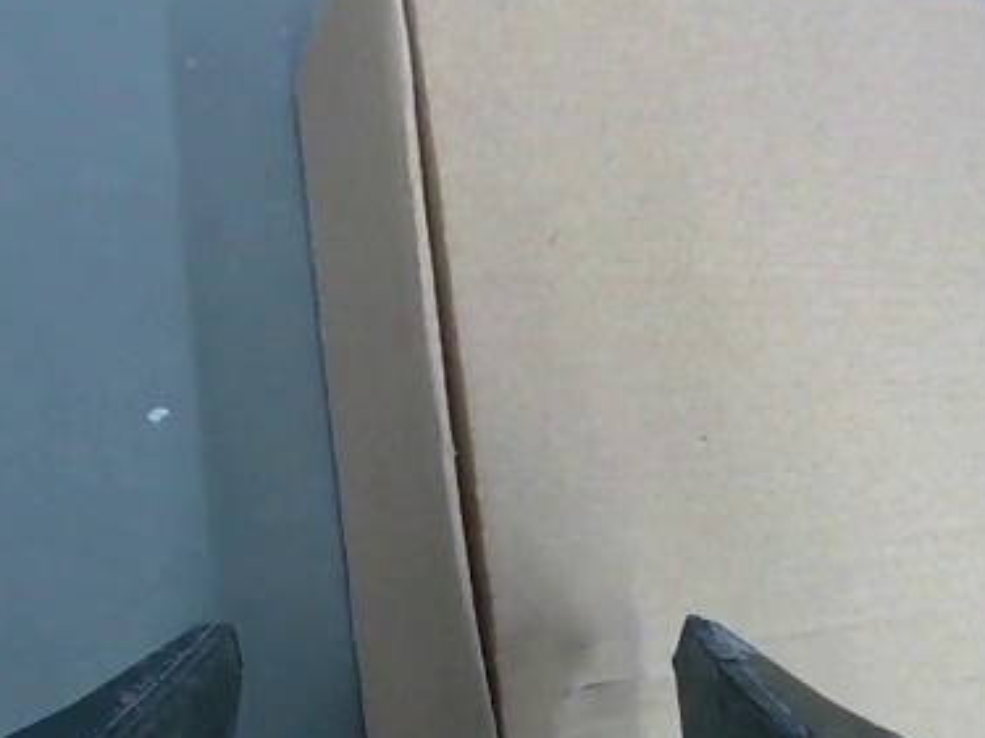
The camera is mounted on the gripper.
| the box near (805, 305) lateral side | Right |
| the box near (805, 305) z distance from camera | 190mm |
